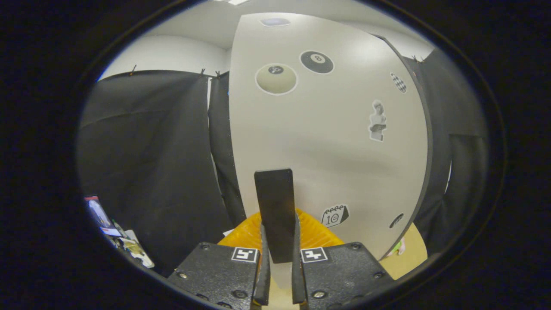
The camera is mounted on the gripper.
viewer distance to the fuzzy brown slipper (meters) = Not in the image
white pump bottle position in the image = Not in this picture
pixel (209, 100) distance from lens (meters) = 0.975
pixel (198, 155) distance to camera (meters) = 0.832
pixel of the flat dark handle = (275, 210)
